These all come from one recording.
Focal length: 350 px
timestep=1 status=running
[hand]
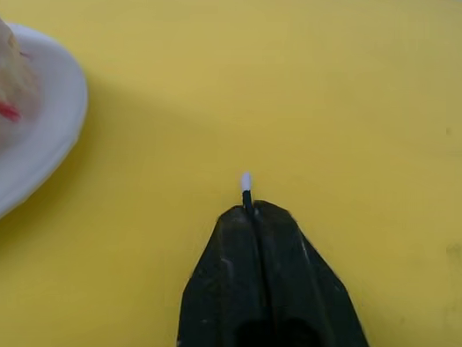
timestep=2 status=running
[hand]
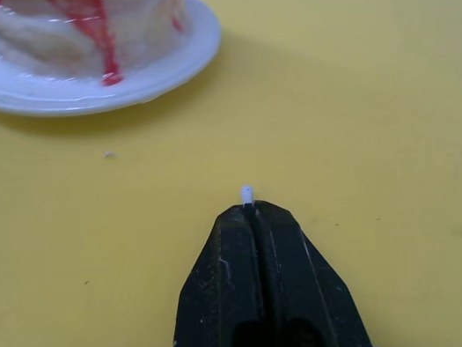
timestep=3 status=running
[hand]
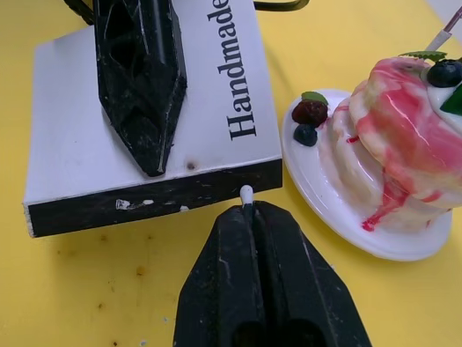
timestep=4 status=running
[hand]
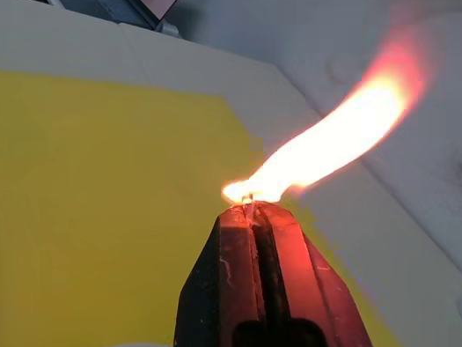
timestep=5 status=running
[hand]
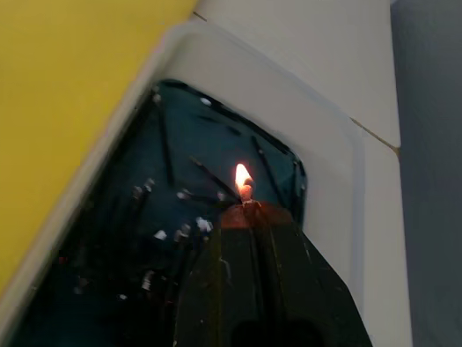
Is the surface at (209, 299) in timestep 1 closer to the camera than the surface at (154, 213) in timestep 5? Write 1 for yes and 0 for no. 1
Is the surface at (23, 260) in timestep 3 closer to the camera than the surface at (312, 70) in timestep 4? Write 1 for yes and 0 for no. 1
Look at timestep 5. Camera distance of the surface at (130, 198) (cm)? 17.8
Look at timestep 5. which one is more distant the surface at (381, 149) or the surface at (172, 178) surface at (381, 149)
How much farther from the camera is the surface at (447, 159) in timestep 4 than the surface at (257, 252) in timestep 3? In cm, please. 50.2
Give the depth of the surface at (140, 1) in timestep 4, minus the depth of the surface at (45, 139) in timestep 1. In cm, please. 97.5
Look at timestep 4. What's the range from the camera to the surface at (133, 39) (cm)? 56.3
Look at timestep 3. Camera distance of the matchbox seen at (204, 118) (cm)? 10.8
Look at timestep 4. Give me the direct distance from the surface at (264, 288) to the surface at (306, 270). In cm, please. 0.9
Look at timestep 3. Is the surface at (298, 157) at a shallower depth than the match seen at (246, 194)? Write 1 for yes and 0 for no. 0
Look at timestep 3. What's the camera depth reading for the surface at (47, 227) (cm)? 10.9
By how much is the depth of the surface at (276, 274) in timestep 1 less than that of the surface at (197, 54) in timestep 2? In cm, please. 8.2
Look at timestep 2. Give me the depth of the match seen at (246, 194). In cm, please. 11.1
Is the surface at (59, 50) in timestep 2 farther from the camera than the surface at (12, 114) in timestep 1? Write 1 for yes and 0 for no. 1
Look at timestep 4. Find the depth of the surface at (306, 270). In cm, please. 6.8
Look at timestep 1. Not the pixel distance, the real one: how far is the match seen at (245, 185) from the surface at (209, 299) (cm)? 5.5
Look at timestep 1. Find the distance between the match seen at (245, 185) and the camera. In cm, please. 11.4
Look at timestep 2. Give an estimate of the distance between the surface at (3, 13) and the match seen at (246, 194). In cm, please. 10.5
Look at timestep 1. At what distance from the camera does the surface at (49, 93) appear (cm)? 11.2
